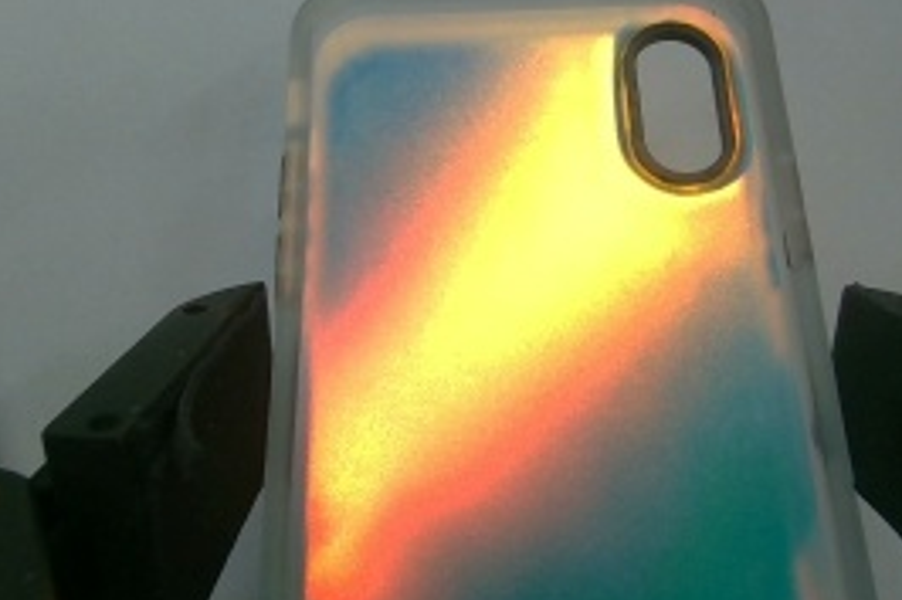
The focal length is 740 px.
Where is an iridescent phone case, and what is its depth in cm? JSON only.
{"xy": [567, 547], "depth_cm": 7.9}
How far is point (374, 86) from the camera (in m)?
0.10
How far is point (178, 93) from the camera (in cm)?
14.5
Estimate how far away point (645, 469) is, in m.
0.08
